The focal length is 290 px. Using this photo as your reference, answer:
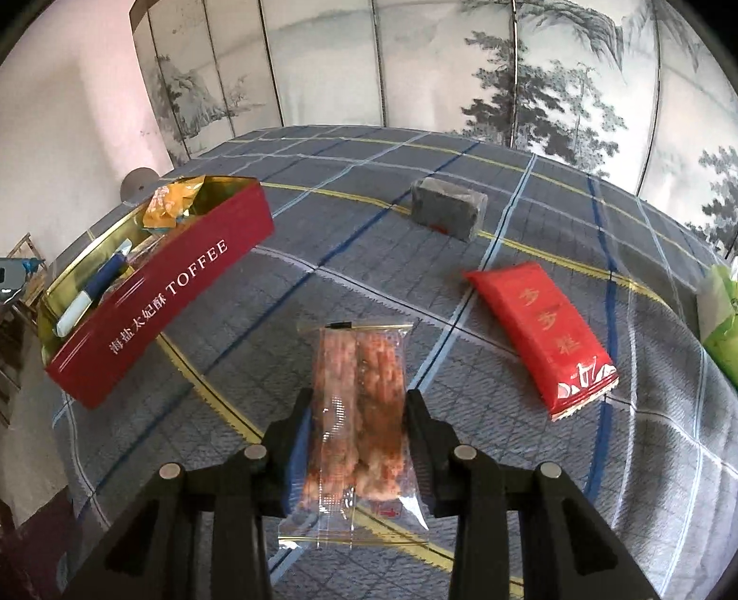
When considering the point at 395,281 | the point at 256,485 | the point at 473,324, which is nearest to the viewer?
the point at 256,485

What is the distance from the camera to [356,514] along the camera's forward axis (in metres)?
0.084

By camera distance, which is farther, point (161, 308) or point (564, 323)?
point (161, 308)

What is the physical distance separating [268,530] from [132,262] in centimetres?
25.9

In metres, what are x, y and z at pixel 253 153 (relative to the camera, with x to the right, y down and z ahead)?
(-0.220, -0.288, 0.487)

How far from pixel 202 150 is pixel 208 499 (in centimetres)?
209.2

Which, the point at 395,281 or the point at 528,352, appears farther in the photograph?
the point at 395,281

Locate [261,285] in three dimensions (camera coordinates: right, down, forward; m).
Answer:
(-0.075, -0.011, 0.197)

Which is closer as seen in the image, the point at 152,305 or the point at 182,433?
the point at 182,433

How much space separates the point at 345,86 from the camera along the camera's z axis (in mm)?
924

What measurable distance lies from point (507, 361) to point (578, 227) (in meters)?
0.201

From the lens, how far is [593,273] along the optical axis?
18.5 cm

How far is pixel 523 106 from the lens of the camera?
65.9cm

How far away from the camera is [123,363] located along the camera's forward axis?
14.6 centimetres

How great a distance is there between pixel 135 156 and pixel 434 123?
289.7 cm

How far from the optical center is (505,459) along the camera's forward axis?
4.12 inches

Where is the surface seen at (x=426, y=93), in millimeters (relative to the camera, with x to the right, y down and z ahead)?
(203, -718, 814)

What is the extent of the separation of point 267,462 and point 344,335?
0.209 ft

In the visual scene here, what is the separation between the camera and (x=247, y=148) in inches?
21.12

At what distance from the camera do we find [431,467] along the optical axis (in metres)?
0.071

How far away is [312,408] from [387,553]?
6.8 centimetres

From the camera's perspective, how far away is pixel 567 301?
15.2cm

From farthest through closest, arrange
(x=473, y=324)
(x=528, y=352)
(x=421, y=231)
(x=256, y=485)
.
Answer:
(x=421, y=231), (x=473, y=324), (x=528, y=352), (x=256, y=485)
